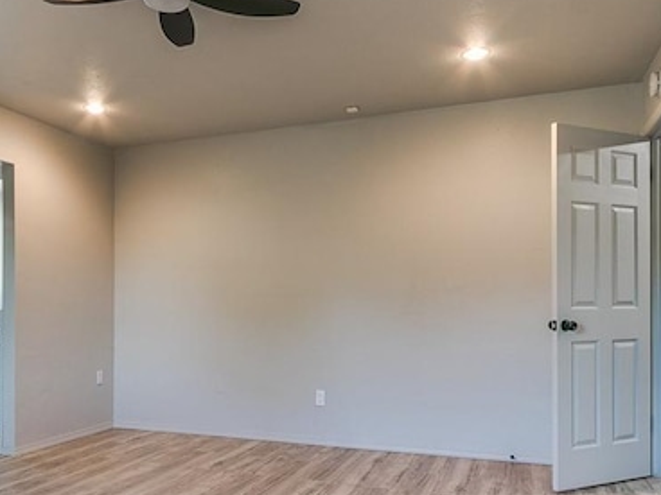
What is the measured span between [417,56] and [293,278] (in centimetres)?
192

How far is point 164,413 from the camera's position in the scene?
4859 mm

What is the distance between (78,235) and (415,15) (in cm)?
315

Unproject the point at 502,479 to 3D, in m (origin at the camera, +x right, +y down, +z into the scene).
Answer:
(1.02, 1.41, 3.60)

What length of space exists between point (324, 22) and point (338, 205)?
5.70 ft

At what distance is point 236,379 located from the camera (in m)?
4.70

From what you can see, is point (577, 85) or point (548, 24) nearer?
point (548, 24)

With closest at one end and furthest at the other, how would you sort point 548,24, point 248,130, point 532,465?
point 548,24
point 532,465
point 248,130

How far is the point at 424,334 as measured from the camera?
4.27m

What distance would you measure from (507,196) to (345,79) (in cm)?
137

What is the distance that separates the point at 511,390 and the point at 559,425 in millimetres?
676

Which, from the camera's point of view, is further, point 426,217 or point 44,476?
point 426,217

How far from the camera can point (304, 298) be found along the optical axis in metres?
4.59

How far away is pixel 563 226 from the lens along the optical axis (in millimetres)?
3497

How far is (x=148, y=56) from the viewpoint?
10.9 ft

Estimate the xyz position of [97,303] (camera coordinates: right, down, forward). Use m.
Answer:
(-1.96, 0.48, 4.87)

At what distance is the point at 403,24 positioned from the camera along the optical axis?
9.99 feet

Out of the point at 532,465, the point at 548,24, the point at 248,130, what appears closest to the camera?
the point at 548,24

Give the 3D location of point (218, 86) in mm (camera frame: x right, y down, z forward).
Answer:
(-723, -1013, 3833)

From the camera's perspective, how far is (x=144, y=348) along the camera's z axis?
496 centimetres

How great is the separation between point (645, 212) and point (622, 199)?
0.63 feet

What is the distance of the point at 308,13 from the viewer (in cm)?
291

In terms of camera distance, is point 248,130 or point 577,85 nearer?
point 577,85
